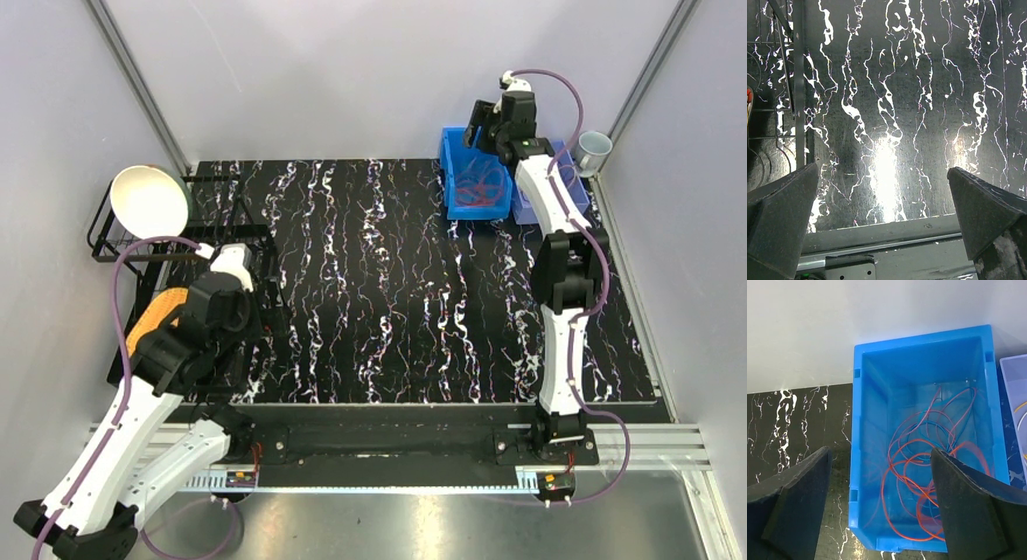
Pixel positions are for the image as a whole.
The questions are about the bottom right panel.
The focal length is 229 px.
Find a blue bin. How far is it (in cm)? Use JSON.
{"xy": [869, 455], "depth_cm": 26.7}
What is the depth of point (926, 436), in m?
0.332
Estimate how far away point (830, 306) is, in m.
0.210
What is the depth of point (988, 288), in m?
0.189
